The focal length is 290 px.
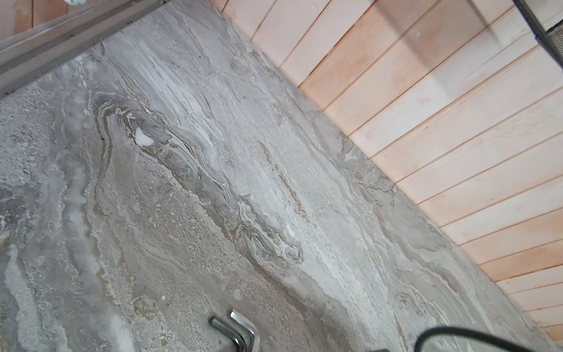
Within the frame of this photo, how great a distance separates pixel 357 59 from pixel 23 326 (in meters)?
0.561

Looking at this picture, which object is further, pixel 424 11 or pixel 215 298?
pixel 424 11

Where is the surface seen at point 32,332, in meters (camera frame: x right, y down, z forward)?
(-0.169, 0.100, 0.167)

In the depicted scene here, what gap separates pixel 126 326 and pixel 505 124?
63.0 cm

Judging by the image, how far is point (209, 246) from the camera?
288mm

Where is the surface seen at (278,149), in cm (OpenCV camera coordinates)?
(-0.8, -3.4, 43.7)

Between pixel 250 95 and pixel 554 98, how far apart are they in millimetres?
461

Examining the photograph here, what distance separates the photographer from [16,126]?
21.9 cm

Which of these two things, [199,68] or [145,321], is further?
[199,68]

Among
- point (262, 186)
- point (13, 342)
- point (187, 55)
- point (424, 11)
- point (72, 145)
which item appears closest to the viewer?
point (13, 342)

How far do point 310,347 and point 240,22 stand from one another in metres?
0.505

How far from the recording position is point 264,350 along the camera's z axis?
0.275m

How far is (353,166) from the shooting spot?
556 mm

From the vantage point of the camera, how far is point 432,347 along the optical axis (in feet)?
1.492

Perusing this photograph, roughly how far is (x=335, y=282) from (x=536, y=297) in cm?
63.6

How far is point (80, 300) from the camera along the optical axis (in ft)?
0.635

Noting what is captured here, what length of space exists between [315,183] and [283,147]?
0.070 metres

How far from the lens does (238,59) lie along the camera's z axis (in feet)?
1.579

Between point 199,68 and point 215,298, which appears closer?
point 215,298

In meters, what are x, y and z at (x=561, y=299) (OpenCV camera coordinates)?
(0.607, 0.258, 0.743)

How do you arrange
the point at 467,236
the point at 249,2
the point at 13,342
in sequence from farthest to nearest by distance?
1. the point at 467,236
2. the point at 249,2
3. the point at 13,342

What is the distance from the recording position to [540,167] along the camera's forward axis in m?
0.593

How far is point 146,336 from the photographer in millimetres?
213
